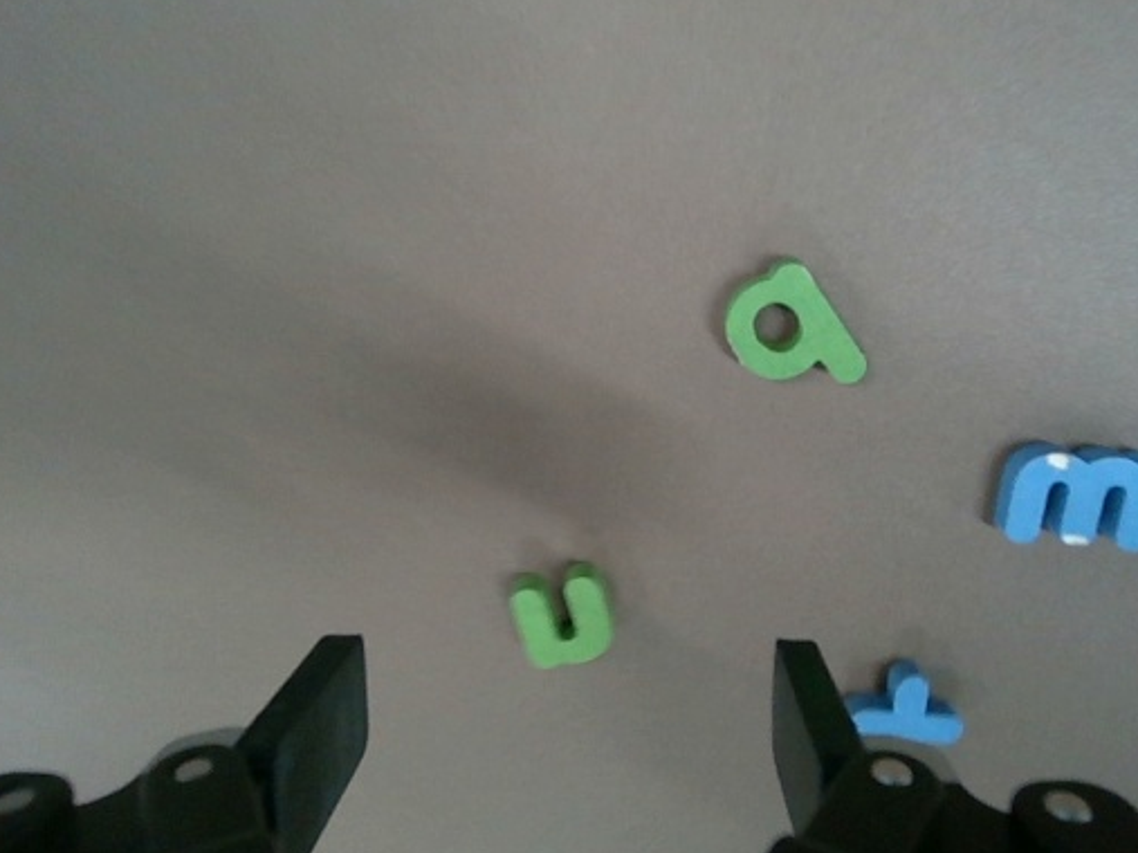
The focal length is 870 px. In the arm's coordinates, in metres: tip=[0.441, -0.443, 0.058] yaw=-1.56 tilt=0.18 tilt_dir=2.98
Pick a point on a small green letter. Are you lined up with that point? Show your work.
Small green letter: at (822, 340)
Where the gripper would land: (588, 551)
Error right in the image: about 0.056 m
Error up in the image: about 0.056 m
Image right, in the arm's axes = (cos(yaw), sin(yaw)) = (cos(-1.56), sin(-1.56)) = (0.011, -1.000)
Image up, in the arm's axes = (-sin(yaw), cos(yaw)) = (1.000, 0.011)
Move = error right * image right + error up * image up = 0.056 * (0.011, -1.000) + 0.056 * (1.000, 0.011) = (0.057, -0.055) m
Target = tip + move = (0.441, -0.443) + (0.057, -0.055) = (0.498, -0.498) m
Length of the move = sqrt(0.057^2 + (-0.055)^2) = 0.079 m
Lined up (within 0.02 m)? 0.079 >= 0.02, so no
